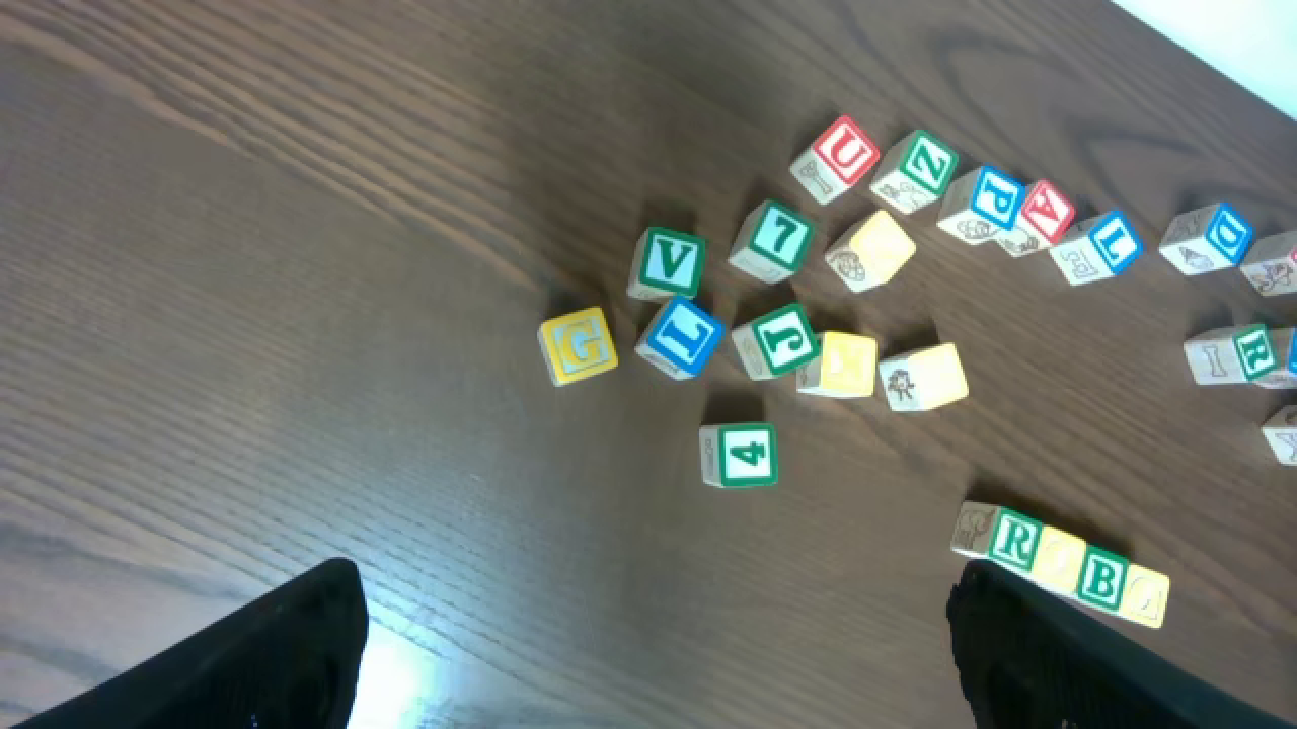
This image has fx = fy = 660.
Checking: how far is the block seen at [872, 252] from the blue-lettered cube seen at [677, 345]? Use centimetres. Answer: I'd say 11.9 cm.
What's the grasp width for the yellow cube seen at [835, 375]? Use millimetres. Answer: Around 35 mm across.
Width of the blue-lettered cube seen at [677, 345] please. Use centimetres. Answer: 3.4 cm
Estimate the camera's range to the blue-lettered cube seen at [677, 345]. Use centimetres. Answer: 32.0 cm from the camera.
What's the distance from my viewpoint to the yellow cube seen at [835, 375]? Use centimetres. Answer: It's about 33.8 cm away.
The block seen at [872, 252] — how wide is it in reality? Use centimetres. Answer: Approximately 4.0 cm.
